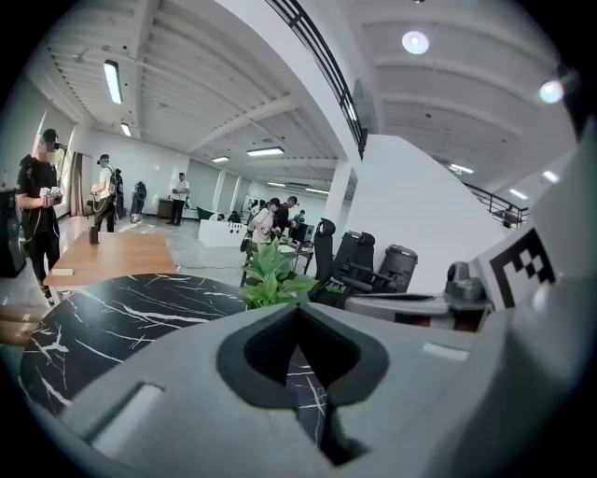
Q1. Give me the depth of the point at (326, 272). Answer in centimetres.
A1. 136.1

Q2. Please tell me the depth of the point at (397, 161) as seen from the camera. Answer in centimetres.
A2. 267.8

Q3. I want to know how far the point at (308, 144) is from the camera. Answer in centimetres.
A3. 274.3

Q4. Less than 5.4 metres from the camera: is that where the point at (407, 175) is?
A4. yes

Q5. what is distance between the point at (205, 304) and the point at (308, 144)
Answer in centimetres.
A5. 329.2

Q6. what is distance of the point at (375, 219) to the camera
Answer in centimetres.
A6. 287.7

